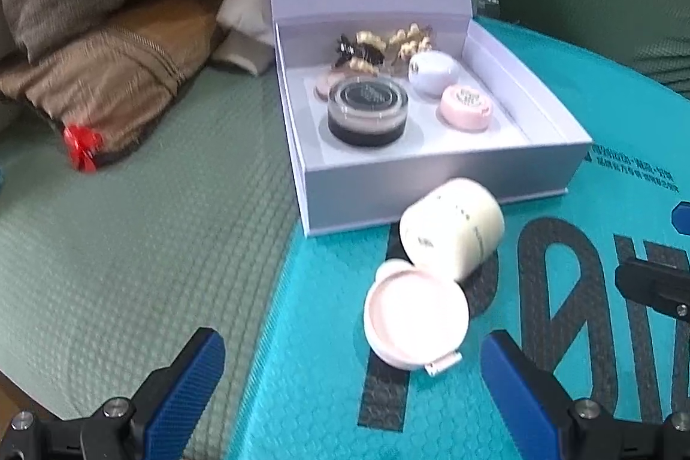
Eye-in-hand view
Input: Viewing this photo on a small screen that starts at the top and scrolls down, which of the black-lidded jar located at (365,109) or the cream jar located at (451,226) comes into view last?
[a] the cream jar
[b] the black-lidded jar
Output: a
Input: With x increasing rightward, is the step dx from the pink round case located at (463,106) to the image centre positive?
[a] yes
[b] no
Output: b
